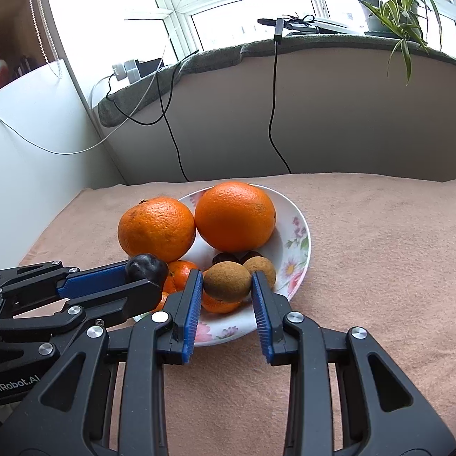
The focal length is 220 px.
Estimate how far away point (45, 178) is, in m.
0.39
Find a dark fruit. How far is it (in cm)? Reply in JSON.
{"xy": [148, 266], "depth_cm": 11.4}
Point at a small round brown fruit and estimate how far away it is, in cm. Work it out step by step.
Pixel: (257, 263)
Edges: (249, 259), (276, 278)
Span in the image = √((276 − 249)² + (278 − 259)²) = 33 px
Real span ≈ 2.3 cm
Depth = focal length × real span / span in the image = 220 × 2.3 / 33 = 15.3 cm
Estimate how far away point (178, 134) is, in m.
0.44
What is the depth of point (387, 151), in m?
0.30
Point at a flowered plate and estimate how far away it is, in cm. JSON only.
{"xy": [288, 247], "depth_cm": 17.3}
